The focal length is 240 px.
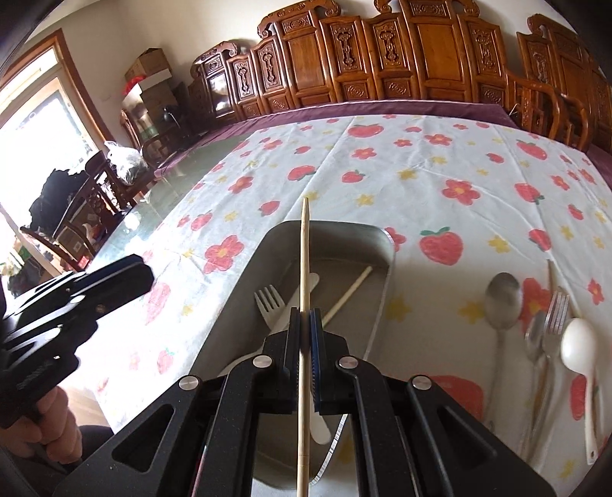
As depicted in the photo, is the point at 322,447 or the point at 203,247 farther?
the point at 203,247

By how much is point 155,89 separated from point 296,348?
2112 mm

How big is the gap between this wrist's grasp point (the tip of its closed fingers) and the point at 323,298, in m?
0.10

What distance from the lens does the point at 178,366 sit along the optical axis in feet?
0.72

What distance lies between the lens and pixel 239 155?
22.21 inches

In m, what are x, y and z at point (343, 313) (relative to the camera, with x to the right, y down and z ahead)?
(0.035, 0.051, 0.208)

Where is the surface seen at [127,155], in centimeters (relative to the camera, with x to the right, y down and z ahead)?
(-139.6, -81.0, 133.5)

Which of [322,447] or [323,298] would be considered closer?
[322,447]

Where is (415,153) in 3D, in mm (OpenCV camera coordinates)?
(189, -177, 340)

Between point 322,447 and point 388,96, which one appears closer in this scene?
point 322,447

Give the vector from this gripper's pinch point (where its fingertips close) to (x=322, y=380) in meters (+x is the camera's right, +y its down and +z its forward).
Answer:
(0.005, 0.006, -0.056)

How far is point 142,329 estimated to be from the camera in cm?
27.6

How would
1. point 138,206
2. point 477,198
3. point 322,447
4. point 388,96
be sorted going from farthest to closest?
point 388,96
point 138,206
point 477,198
point 322,447

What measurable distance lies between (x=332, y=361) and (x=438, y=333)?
136mm

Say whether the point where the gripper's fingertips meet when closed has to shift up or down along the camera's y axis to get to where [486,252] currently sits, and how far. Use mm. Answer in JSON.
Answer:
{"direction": "up", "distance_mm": 43}

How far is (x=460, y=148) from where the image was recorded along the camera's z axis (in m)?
0.32

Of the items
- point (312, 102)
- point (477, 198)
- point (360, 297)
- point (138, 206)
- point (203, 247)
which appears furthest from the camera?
point (312, 102)

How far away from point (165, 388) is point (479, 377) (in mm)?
314

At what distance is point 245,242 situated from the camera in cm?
31.8

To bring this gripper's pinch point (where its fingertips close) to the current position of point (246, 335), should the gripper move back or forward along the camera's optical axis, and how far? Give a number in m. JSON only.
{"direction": "forward", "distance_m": 0.081}

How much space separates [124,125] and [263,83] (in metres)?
1.25

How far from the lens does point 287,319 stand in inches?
8.42

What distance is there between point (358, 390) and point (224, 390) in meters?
0.04

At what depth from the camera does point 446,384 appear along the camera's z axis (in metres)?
0.14

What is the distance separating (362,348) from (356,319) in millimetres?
28

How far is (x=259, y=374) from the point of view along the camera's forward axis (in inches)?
2.85

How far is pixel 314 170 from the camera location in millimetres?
388
